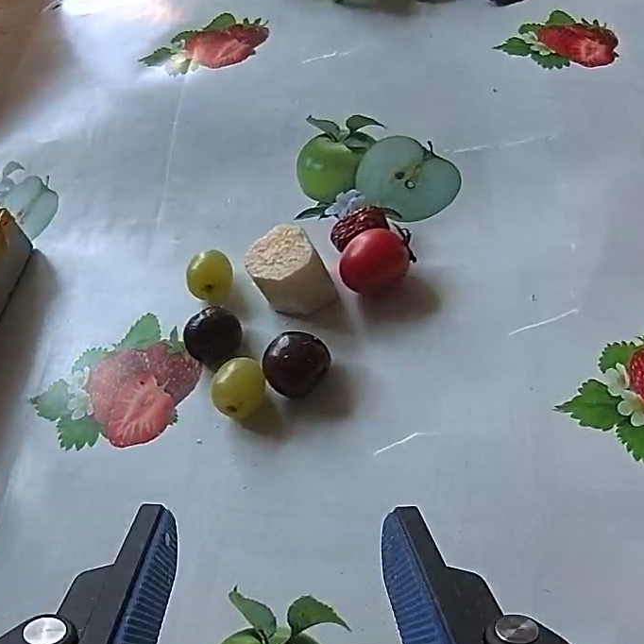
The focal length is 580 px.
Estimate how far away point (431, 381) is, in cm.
24.1
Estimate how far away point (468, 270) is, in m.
0.266
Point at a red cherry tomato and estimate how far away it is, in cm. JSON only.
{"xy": [378, 260], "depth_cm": 25.7}
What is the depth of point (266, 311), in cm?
28.5
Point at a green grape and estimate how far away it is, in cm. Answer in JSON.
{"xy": [241, 379], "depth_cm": 24.4}
